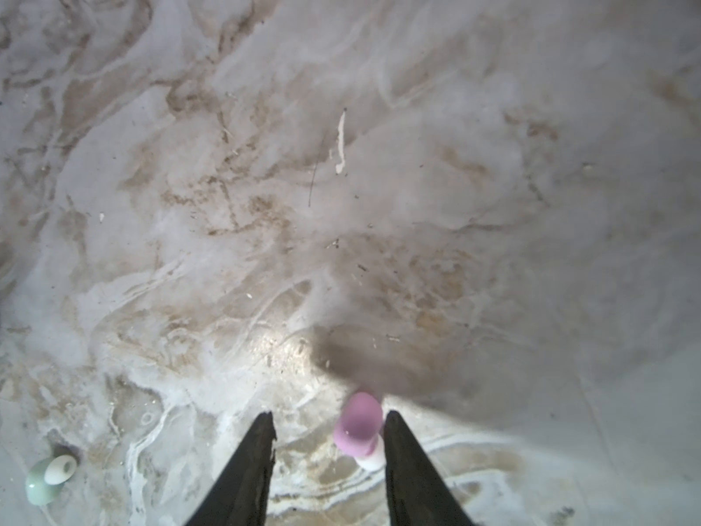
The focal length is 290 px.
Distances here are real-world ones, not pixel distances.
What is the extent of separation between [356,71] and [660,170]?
0.301ft

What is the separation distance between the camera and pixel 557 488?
109mm

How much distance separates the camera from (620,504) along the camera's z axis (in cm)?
10.7

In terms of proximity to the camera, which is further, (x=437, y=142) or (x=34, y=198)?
(x=34, y=198)

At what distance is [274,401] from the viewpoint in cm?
12.3

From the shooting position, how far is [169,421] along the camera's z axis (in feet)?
0.44

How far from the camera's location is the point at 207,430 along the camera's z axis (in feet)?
0.43

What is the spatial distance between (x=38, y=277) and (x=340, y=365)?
0.15 metres

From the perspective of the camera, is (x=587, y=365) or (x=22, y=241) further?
(x=22, y=241)

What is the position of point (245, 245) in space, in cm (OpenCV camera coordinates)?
(-4.2, -0.7, 11.3)

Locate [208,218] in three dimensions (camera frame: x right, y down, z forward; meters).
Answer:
(-0.057, -0.017, 0.114)

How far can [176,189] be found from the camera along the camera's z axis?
11.4 cm

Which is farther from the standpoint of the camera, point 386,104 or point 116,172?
point 116,172

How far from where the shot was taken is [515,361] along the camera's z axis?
0.342 ft

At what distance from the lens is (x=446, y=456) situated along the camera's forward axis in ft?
0.38

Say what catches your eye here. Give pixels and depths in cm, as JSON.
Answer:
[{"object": "earbud", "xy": [359, 421], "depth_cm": 10.5}]

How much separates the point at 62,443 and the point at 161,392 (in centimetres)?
8.1

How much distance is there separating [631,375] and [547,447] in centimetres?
3.4
